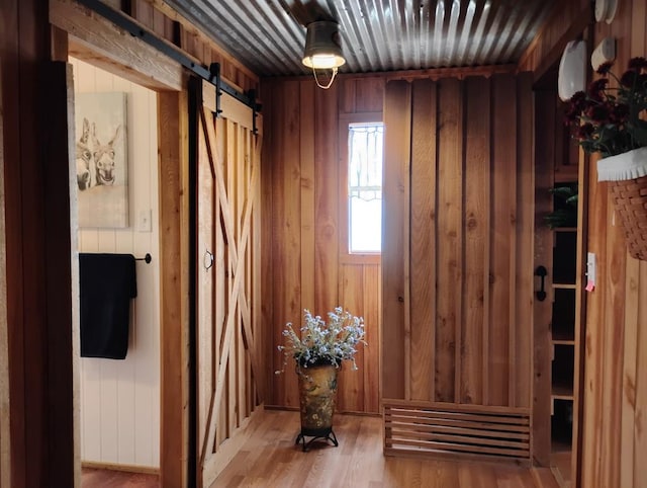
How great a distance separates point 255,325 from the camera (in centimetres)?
369

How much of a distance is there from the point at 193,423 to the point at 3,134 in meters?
1.74

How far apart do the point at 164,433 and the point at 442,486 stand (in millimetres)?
1492

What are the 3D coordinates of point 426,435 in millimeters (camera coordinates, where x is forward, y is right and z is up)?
(3125, 622, -1161)

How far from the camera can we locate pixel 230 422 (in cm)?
318

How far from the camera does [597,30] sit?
1872 mm

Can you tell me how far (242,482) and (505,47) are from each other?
3000mm

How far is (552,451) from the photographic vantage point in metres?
3.10

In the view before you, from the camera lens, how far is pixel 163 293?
2.61 meters

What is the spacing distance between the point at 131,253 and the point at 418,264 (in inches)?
65.2

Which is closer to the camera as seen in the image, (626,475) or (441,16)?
(626,475)

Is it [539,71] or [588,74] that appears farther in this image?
[539,71]

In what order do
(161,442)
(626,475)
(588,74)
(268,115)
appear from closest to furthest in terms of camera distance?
(626,475) < (588,74) < (161,442) < (268,115)

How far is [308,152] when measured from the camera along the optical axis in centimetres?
381

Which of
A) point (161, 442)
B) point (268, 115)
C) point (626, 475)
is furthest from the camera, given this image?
point (268, 115)

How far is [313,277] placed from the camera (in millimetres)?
3840

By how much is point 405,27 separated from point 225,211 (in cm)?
145

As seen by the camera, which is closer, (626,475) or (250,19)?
(626,475)

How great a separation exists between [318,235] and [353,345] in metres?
0.90

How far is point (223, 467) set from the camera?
118 inches

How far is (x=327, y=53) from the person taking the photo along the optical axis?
2.66 meters

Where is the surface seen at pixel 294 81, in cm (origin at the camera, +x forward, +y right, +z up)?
(381, -21, 120)

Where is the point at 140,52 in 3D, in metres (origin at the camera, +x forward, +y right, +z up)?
(2.18, -0.78, 0.81)
